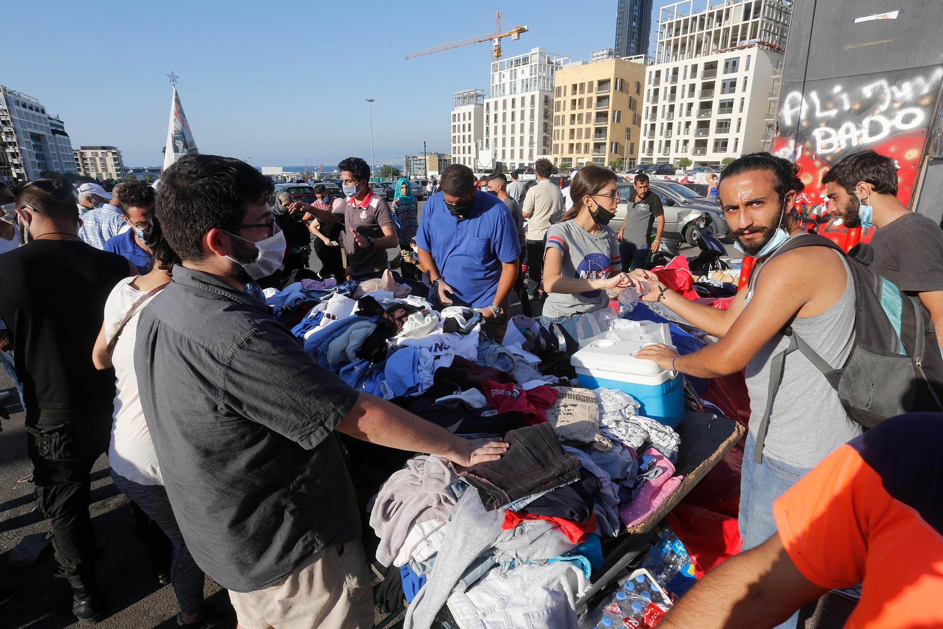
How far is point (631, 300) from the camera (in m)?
2.904
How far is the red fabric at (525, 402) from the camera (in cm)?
208.0
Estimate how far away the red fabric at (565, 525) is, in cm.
152.7
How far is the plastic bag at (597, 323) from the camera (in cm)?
302.9
